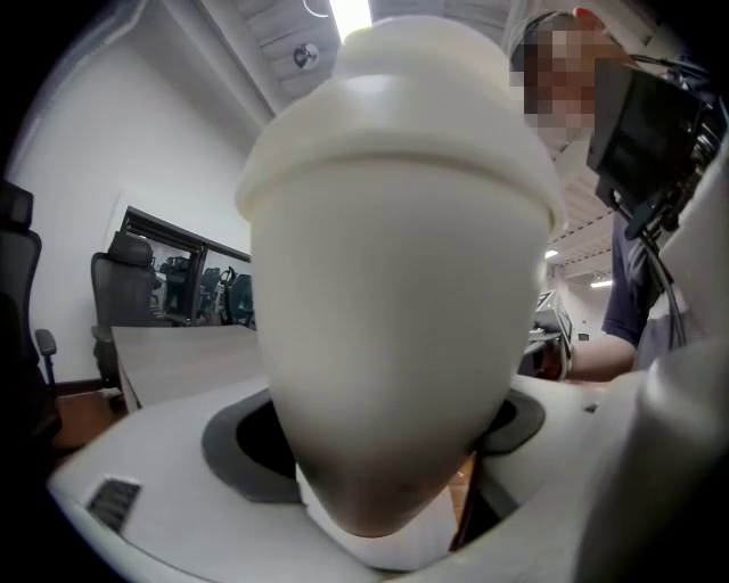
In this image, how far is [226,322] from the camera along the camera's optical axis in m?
1.166

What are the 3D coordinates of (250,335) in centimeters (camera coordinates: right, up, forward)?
(-75.8, -30.7, 84.9)

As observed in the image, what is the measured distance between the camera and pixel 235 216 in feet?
4.707

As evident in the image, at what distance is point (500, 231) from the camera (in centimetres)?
5.6

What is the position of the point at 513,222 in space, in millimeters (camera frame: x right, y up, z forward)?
(53, 24, 55)

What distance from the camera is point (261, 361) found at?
1.926 feet

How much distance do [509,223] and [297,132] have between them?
0.097 meters

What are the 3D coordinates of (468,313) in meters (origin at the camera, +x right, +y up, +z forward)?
(0.033, -0.011, 0.059)

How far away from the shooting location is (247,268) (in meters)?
2.007

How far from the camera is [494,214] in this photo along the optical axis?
0.055 metres

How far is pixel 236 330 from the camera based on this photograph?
839 millimetres

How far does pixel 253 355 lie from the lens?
2.000 feet

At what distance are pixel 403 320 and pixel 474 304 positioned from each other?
28 mm

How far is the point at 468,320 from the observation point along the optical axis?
59 mm
